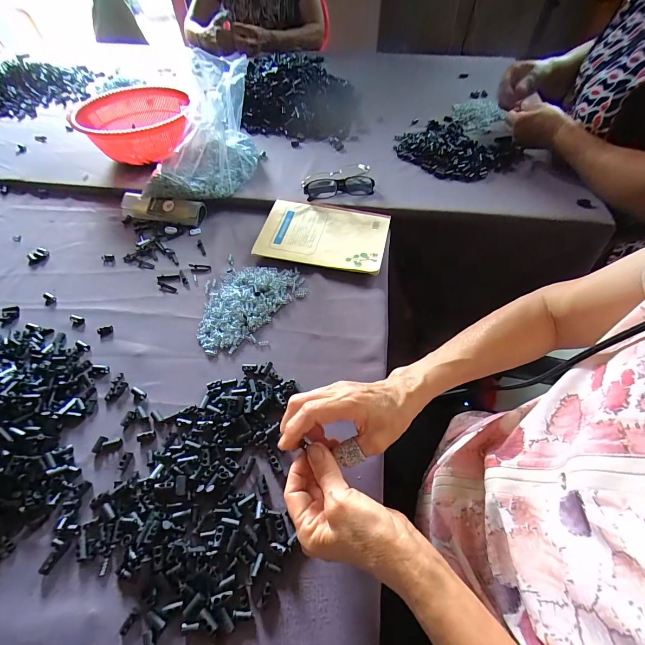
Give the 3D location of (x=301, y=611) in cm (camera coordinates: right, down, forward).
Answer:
(-1.8, 24.7, 27.6)

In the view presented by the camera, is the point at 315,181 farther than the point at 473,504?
Yes

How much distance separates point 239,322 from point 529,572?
1.266ft

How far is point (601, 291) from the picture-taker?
0.987 ft

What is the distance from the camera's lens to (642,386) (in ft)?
0.650

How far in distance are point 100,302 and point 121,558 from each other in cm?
35.0

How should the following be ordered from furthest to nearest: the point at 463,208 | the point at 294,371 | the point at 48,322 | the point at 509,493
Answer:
the point at 463,208
the point at 48,322
the point at 294,371
the point at 509,493

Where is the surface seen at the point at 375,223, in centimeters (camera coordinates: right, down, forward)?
(9.2, -17.3, 56.3)

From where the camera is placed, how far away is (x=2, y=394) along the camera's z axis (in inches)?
14.12

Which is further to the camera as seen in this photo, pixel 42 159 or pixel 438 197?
pixel 42 159

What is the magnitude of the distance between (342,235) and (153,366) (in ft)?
1.140

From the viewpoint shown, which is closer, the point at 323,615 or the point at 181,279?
the point at 323,615

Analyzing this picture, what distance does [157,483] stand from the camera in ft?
1.072

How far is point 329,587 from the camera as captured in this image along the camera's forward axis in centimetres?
28.3

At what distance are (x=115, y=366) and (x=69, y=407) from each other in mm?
65

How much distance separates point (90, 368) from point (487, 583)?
1.623ft

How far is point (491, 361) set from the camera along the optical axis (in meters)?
0.353

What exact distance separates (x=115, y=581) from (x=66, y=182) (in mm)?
742

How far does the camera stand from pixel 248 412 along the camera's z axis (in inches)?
14.34

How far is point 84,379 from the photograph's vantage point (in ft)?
1.338

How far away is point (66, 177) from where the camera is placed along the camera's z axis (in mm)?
690

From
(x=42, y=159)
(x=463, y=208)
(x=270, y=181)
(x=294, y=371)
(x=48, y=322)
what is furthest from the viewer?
(x=42, y=159)

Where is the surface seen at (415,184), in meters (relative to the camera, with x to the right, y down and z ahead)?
(0.179, -0.265, 0.621)
